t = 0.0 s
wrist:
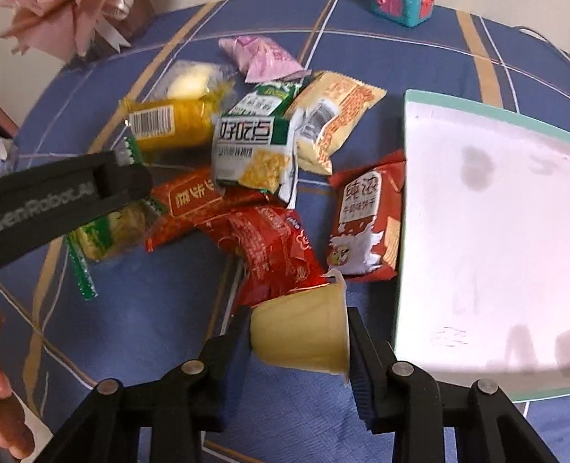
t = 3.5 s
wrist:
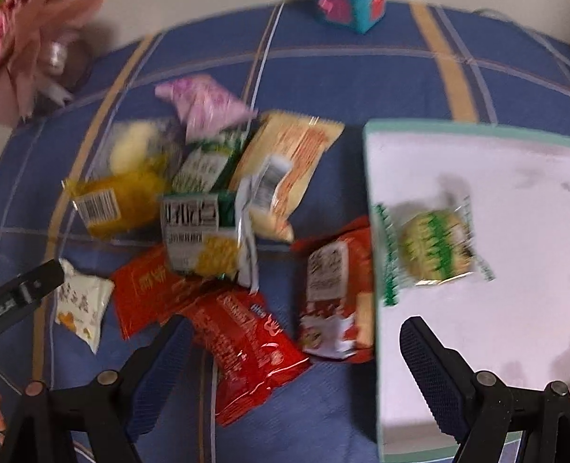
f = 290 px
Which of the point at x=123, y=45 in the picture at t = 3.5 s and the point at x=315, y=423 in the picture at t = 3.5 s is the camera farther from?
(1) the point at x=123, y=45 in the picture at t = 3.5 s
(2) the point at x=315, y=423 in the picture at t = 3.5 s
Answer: 1
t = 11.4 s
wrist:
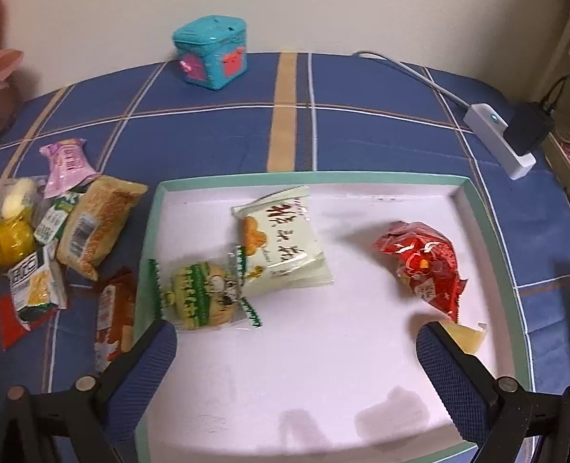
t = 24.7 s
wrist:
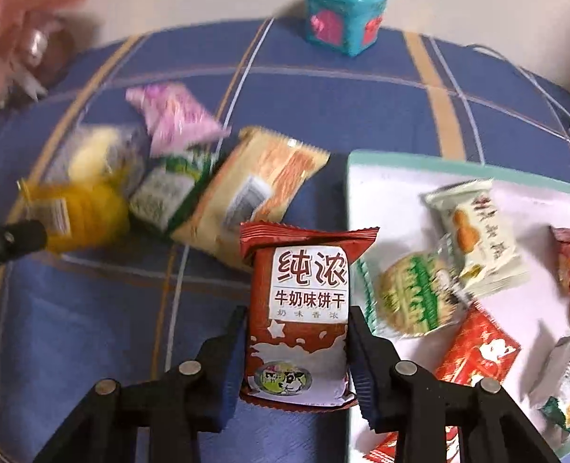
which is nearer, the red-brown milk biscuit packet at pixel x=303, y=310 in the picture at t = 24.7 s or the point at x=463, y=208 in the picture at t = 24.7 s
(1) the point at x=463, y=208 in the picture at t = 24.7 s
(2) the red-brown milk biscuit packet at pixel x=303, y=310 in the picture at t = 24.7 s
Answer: 2
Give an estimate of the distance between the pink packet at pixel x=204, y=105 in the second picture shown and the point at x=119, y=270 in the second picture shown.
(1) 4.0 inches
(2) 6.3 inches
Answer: 2
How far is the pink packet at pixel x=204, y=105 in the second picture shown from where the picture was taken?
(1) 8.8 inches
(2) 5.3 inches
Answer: 1
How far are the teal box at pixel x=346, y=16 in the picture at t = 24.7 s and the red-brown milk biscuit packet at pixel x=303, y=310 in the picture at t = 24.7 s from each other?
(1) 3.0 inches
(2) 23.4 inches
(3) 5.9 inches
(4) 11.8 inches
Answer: 4
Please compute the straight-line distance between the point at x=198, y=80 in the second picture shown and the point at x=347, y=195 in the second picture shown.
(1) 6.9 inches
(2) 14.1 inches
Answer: 1
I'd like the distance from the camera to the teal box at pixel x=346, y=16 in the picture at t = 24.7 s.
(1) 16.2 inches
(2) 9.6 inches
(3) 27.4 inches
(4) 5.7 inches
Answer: 2
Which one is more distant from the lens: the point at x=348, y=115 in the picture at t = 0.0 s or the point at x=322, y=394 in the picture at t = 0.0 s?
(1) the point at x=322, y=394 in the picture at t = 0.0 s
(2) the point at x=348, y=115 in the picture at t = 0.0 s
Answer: 2
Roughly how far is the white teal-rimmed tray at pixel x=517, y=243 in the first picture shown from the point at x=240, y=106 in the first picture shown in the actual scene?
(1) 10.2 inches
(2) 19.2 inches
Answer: 1
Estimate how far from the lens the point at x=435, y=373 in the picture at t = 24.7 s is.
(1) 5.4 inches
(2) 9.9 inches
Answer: 1
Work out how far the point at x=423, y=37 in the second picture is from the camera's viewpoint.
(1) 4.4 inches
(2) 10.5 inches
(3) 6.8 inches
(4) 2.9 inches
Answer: 2
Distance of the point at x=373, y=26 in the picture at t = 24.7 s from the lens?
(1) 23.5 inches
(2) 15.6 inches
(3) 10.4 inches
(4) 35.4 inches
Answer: 3
